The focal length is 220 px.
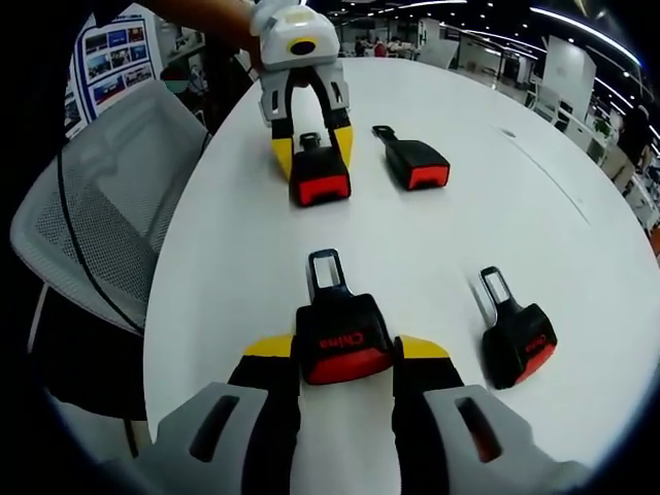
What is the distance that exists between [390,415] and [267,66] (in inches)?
12.22

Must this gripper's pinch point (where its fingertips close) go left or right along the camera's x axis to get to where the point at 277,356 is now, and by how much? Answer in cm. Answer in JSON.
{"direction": "left", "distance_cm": 3.0}

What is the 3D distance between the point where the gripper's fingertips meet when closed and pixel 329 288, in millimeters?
37

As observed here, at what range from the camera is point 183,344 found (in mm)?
130

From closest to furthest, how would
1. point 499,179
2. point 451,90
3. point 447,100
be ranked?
point 499,179 → point 447,100 → point 451,90

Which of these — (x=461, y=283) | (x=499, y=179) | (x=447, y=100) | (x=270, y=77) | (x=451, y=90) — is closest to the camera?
(x=461, y=283)

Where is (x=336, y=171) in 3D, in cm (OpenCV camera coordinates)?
(-0.1, -6.4, 19.0)

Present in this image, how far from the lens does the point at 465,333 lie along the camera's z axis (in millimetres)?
126

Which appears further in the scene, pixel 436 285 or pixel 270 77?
pixel 270 77

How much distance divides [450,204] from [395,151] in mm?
81

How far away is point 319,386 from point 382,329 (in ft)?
0.183

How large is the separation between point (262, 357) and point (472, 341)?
0.135 metres

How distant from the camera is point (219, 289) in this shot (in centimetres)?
16.0

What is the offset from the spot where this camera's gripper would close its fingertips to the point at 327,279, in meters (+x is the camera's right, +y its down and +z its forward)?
(-0.011, -0.036, 0.026)

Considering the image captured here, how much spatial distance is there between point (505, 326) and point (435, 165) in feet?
0.518

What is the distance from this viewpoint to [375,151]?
0.871 feet

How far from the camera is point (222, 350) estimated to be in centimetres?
13.0

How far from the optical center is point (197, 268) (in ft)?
0.571

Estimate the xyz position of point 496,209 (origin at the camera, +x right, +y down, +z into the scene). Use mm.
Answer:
(175, -37, 193)

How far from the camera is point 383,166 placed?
24.2 cm

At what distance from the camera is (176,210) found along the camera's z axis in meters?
0.230

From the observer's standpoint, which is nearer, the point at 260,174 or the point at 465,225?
the point at 465,225

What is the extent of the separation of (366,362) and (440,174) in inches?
7.32

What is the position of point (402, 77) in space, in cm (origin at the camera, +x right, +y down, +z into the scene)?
(24.4, -62.0, 62.2)

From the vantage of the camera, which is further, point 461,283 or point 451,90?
point 451,90

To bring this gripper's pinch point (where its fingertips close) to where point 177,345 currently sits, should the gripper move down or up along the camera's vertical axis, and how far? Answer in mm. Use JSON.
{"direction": "down", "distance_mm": 23}

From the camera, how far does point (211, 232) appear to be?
0.654 ft
